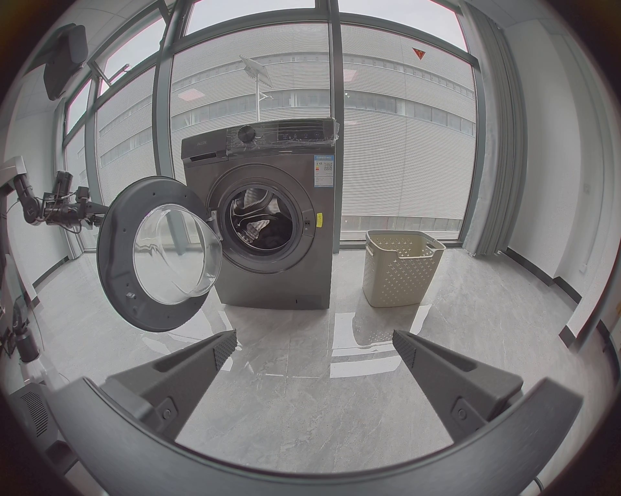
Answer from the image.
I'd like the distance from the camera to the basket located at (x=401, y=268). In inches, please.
It's about 28 inches away.
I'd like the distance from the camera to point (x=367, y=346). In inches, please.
It's about 25 inches away.
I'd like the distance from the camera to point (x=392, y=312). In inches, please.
It's about 31 inches away.
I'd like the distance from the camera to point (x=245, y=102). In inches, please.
It's about 39 inches away.
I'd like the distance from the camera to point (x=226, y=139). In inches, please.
It's about 19 inches away.
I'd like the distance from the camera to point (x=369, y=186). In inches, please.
It's about 49 inches away.
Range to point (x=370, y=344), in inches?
Maybe 25 inches.
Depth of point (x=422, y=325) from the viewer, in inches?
Somewhere near 27 inches.
